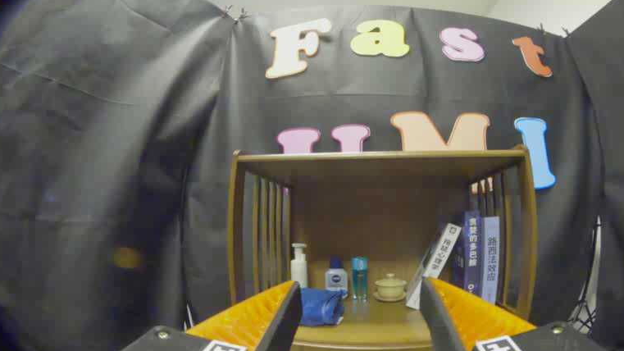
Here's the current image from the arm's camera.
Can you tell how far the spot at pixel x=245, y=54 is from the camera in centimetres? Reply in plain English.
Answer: Measured from the camera, the spot at pixel x=245, y=54 is 106.4 cm away.
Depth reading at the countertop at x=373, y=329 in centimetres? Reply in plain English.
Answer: The distance from the camera to the countertop at x=373, y=329 is 43.6 cm.
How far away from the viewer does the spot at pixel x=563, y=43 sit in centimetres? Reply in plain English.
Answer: Along the camera's viewing axis, the spot at pixel x=563, y=43 is 81.9 cm out.
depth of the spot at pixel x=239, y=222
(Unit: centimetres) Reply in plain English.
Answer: The spot at pixel x=239, y=222 has a depth from the camera of 48.7 cm.
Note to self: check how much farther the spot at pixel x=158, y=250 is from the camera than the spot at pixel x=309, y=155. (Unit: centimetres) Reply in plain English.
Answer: Relative to the camera, the spot at pixel x=158, y=250 is deeper than the spot at pixel x=309, y=155 by 26.3 cm.
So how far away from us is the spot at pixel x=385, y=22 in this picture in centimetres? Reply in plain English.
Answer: From where the picture was taken, the spot at pixel x=385, y=22 is about 102.1 cm away.
